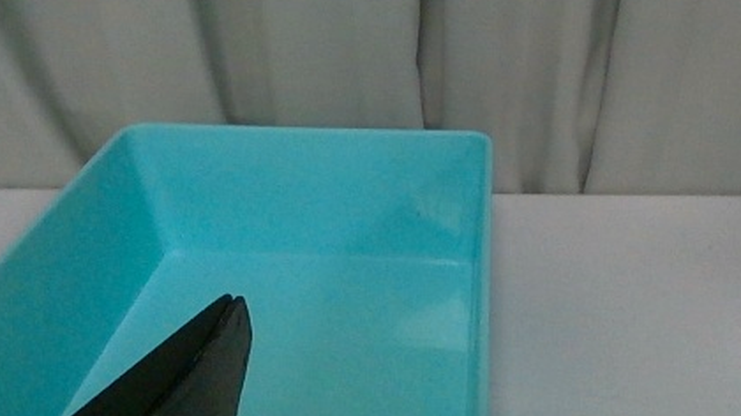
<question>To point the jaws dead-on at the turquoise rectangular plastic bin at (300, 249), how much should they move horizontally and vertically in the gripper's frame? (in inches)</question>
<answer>Left by 4.7in, then down by 9.3in</answer>
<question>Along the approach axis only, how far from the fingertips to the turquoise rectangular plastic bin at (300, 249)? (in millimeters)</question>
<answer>317mm</answer>
